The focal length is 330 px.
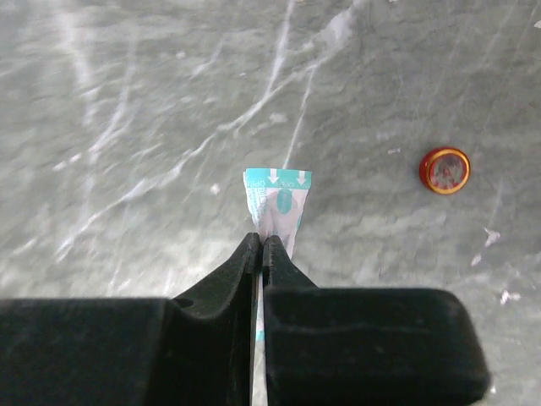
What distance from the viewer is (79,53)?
0.180m

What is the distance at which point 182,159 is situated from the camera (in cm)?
19.1

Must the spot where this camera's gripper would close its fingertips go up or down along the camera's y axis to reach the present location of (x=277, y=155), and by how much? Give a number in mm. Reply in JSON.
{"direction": "up", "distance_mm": 42}

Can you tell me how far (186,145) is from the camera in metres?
0.189

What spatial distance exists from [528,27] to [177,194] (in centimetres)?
20.7

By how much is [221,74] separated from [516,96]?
0.520 ft

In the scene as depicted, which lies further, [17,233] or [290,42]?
[17,233]

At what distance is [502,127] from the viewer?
0.180 meters

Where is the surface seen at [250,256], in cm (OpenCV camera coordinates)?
(-0.9, 1.9, 11.2)

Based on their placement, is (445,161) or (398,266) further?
(398,266)

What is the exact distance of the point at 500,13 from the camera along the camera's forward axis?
0.168m

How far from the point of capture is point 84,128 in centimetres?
18.9

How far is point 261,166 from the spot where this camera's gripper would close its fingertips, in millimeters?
55

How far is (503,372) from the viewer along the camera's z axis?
215mm

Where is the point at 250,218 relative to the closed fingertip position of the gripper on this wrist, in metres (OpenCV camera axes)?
(-0.012, -0.006, 0.048)

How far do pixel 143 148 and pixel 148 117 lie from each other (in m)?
0.018

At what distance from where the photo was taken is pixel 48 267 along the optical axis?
21.1 cm

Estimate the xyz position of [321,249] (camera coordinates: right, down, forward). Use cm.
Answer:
(2.7, 2.9, 20.0)

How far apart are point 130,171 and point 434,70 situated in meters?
0.178

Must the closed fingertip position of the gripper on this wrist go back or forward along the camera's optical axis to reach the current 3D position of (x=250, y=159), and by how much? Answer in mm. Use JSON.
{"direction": "forward", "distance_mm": 40}

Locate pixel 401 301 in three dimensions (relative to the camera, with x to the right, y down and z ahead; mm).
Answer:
(12, 10, 33)

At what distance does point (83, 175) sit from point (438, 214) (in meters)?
0.210

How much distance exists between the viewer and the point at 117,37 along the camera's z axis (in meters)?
0.178

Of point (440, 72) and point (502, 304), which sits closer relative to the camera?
point (440, 72)

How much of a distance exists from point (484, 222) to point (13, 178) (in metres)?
0.282
